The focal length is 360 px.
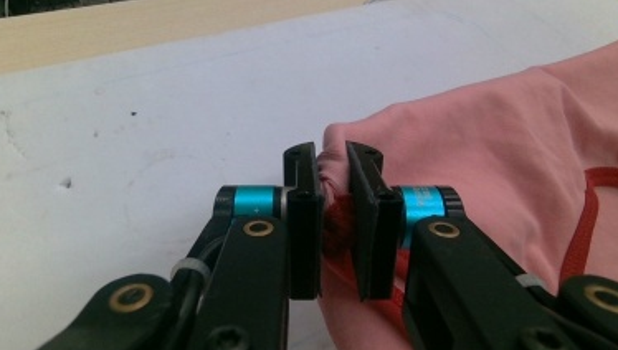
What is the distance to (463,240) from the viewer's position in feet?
0.231

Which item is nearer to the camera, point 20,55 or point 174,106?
point 174,106

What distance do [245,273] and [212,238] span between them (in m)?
0.022

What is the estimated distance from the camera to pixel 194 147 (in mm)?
196

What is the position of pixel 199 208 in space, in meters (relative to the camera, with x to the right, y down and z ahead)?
(-0.054, 0.017, 0.176)

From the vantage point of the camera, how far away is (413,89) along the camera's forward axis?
0.249 metres

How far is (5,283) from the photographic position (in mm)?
144

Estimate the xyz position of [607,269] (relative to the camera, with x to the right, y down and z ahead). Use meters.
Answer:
(0.154, 0.049, 0.189)

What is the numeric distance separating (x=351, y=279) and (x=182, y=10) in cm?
27.7

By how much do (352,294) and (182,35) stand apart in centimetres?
24.2

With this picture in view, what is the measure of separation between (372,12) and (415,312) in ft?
0.906

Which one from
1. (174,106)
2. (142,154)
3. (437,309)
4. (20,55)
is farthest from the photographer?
(20,55)

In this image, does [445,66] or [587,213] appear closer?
[587,213]

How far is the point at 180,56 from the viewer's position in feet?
0.772

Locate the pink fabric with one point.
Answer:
[476,146]

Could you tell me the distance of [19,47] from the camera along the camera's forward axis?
24.3 cm

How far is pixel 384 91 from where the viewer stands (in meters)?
0.244

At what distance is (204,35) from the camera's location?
0.886ft
